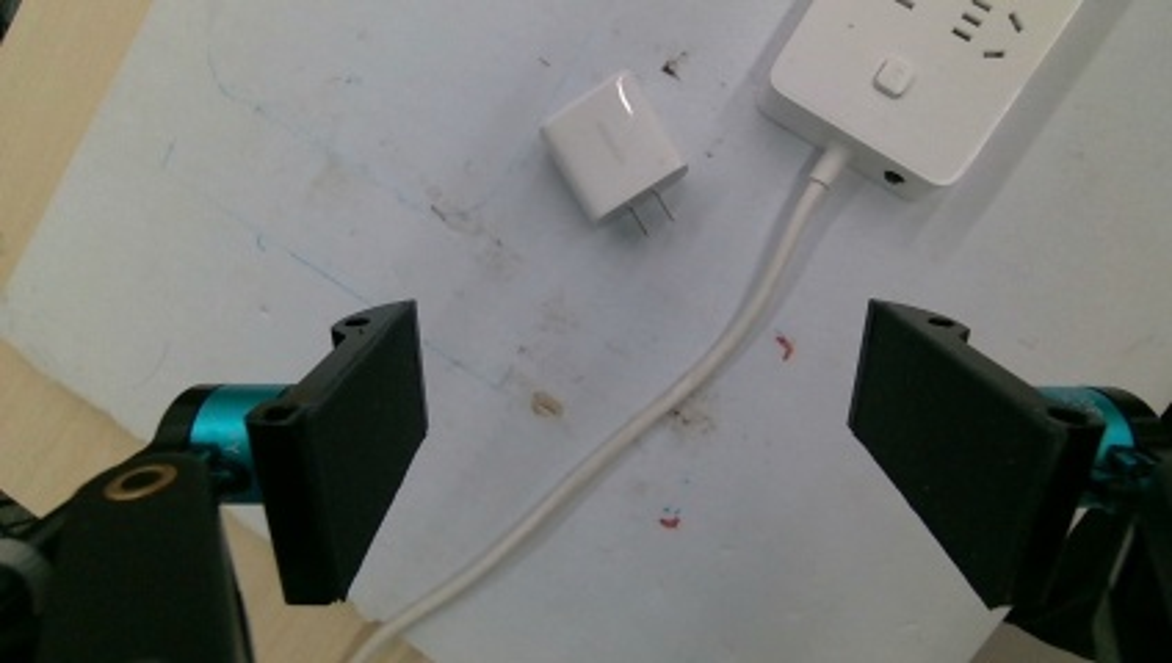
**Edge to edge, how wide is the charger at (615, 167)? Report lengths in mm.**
44

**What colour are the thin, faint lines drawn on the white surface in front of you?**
Blue

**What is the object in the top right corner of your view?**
A white power strip

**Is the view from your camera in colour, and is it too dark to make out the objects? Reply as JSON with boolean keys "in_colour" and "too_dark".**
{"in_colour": true, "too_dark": false}

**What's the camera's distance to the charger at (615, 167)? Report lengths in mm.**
249

